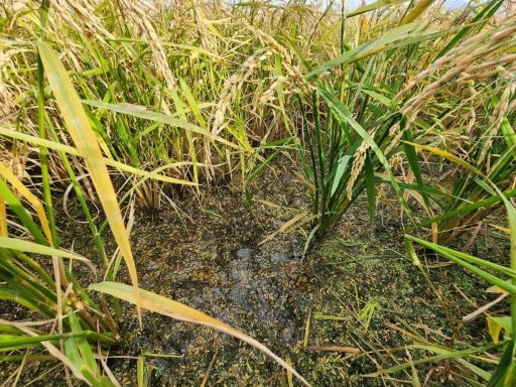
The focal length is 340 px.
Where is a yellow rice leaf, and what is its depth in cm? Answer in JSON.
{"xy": [88, 153], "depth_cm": 29.4}
